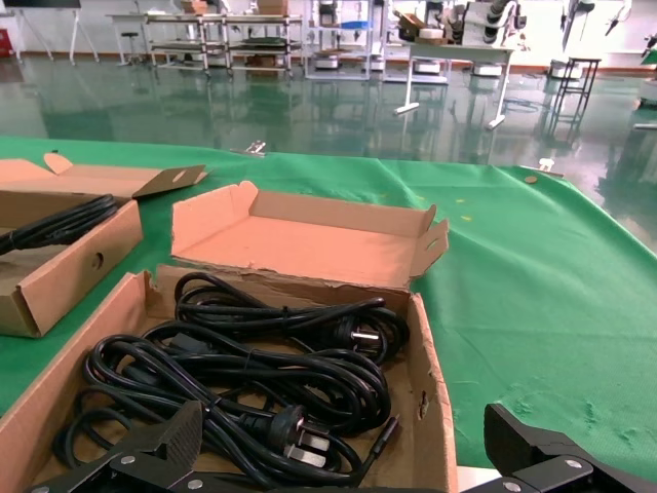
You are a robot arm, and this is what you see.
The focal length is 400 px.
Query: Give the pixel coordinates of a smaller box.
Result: (62, 267)
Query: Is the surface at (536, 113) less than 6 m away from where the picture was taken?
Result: yes
